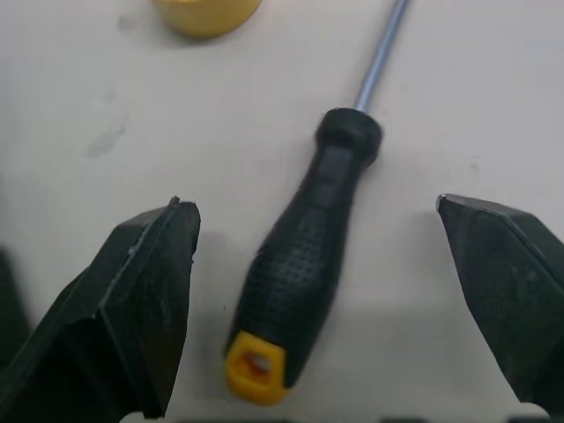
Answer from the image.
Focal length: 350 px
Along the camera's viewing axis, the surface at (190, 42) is 14.0 centimeters out.
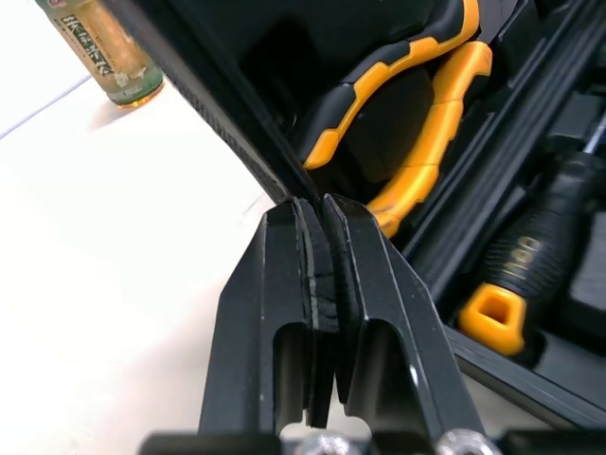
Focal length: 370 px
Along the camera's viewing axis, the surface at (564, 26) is 15.2 centimeters out.
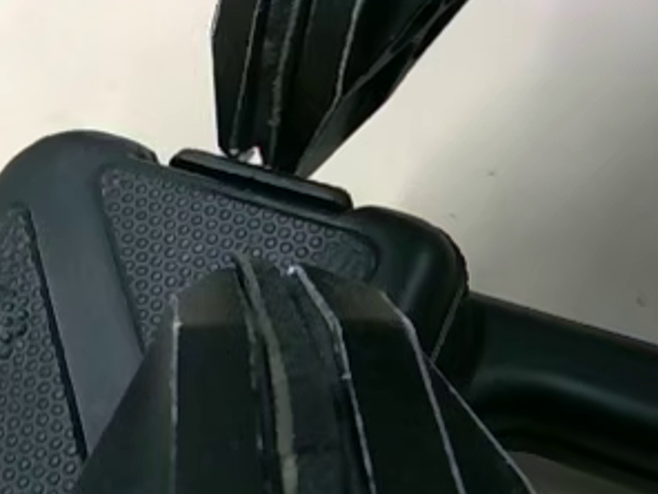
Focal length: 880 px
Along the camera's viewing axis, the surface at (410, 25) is 11.5 centimeters out.
